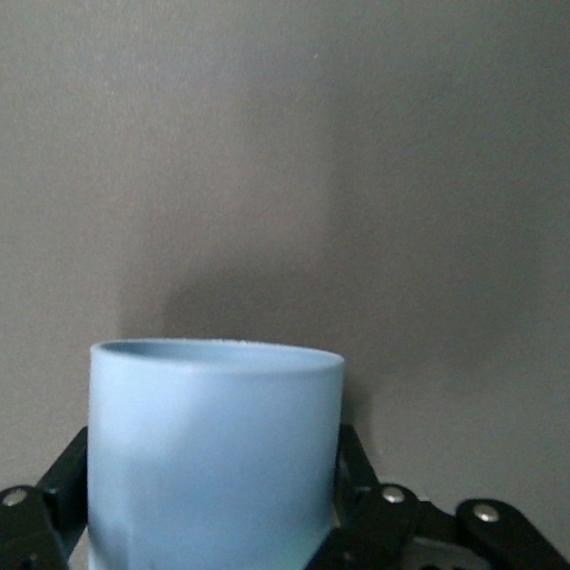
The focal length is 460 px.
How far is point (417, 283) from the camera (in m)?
0.18
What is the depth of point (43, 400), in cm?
18.3
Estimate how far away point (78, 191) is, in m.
0.18
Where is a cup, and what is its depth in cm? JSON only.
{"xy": [213, 442], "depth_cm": 11.2}
